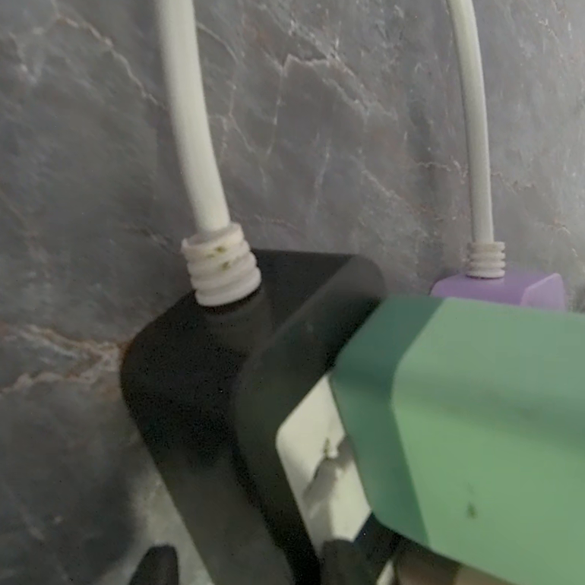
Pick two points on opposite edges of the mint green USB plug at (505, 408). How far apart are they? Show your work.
True size ≈ 4.3 cm
Opposite edges: (485, 571), (519, 307)
Size in pixels = √((519 - 485)² + (571 - 307)²) = 266 px
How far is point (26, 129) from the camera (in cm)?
8.5
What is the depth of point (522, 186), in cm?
24.5
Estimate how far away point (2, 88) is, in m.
0.082
